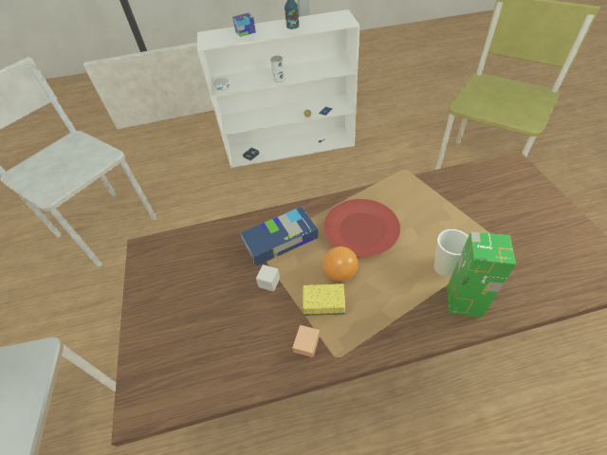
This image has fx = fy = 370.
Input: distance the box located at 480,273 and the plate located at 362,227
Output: 349 mm
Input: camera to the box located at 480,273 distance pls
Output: 690 mm
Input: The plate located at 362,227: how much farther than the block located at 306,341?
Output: 212 mm
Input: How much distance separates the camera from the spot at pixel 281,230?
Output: 946 mm
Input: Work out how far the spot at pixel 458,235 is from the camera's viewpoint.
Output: 837 mm
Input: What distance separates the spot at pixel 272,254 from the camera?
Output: 928 mm
